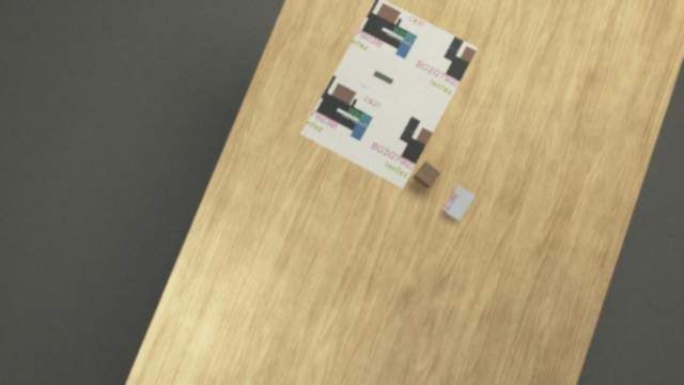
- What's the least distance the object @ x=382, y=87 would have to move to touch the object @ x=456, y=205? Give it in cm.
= 8
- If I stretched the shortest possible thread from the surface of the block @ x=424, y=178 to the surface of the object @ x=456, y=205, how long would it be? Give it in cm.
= 4
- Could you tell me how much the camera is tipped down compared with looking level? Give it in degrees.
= 83
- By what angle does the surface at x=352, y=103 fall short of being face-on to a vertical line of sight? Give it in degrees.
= 0
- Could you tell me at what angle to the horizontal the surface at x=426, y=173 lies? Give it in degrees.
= 1
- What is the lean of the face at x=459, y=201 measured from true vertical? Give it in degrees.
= 90
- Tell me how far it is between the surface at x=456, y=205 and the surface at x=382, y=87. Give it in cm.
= 26
